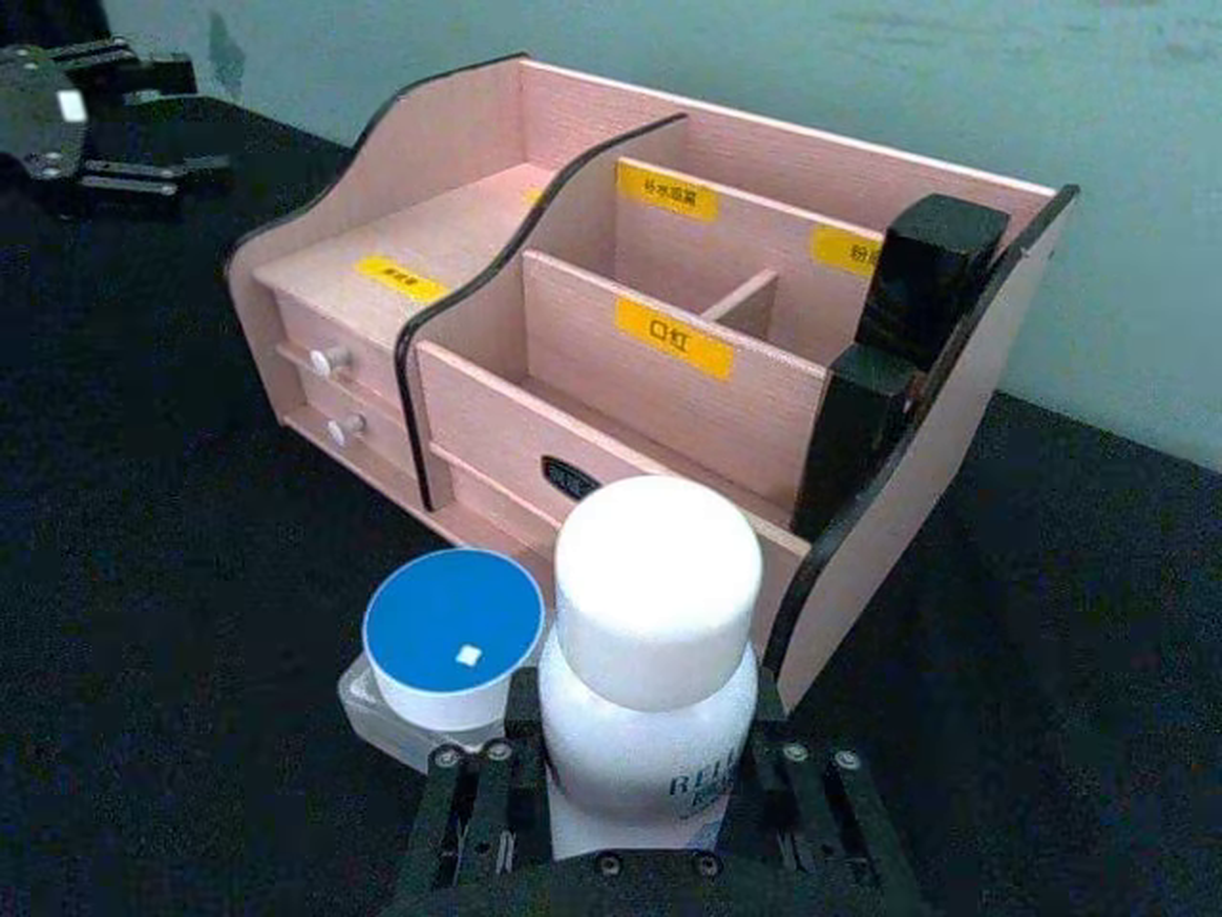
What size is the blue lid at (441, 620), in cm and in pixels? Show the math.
Physical size ≈ 5.3 cm
Edge pixels: (365, 620), (543, 620)
Size in pixels = 543 − 365 = 178 px
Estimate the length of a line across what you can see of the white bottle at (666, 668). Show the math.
Physical size ≈ 4.1 cm
Edge pixels: (541, 663), (755, 673)
Size in pixels = √((755 − 541)² + (673 − 663)²) = 214 px
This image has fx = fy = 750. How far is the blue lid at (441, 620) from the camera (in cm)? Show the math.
Depth = focal length × physical size / size in pixels = 750 × 5.3 / 178 = 22.3 cm
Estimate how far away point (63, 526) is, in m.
0.320
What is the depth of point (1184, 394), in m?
0.364
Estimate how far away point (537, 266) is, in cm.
29.3
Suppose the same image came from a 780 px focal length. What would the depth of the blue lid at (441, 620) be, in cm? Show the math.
Depth = focal length × physical size / size in pixels = 780 × 5.3 / 178 = 23.2 cm
